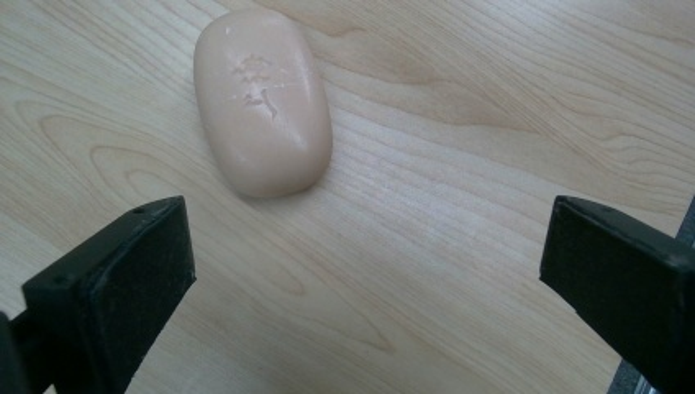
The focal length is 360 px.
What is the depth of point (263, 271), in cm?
17.0
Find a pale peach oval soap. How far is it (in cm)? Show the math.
Pixel: (259, 86)
Edge pixels: (203, 118), (322, 88)
Apparent size = √((322 − 203)² + (118 − 88)²) = 123 px
Real size ≈ 5.5 cm
Depth = focal length × real size / apparent size = 360 × 5.5 / 123 = 16.1 cm
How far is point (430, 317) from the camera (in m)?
0.170
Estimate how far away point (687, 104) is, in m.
0.195
